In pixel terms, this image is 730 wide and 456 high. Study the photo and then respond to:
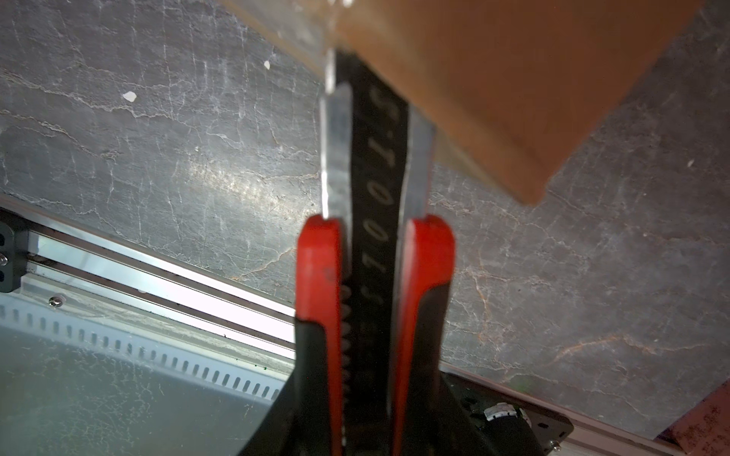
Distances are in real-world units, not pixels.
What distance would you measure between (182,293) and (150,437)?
0.663ft

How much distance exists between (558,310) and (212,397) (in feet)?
1.27

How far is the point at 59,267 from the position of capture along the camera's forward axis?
22.9 cm

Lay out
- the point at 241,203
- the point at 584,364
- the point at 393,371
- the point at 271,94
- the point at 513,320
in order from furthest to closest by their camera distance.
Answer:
1. the point at 584,364
2. the point at 513,320
3. the point at 241,203
4. the point at 271,94
5. the point at 393,371

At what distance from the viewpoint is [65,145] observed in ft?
0.64

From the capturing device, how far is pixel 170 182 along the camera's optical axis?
20.7 centimetres

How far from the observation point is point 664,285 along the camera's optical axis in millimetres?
266

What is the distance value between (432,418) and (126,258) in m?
0.28

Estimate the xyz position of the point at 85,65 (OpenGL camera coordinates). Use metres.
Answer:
(-0.190, 0.101, -0.177)

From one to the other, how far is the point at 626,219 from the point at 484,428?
237 mm

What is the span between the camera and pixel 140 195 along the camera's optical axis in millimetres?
210

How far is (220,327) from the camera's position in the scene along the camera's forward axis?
10.14 inches

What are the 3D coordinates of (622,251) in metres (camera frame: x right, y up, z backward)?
(0.254, -0.028, -0.250)

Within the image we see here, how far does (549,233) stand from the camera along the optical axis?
23.9 cm

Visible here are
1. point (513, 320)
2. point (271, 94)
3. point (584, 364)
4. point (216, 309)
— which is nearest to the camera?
point (271, 94)

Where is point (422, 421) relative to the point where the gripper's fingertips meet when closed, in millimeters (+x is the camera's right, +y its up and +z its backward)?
(16, 4, 31)

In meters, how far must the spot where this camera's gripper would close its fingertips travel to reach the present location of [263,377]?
0.24

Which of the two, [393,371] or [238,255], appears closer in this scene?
[393,371]

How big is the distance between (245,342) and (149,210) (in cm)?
14.6

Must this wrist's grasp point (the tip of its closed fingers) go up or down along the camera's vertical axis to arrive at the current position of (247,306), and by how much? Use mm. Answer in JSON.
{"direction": "down", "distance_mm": 27}

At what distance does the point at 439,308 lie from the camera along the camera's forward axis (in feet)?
0.18

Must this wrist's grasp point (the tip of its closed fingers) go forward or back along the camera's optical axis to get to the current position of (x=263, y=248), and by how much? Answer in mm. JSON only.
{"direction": "forward", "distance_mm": 137}

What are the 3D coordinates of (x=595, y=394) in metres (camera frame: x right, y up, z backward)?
(0.292, -0.202, -0.319)

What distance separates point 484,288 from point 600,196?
0.13 metres

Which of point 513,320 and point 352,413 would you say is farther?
point 513,320

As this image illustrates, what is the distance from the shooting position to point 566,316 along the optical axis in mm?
274
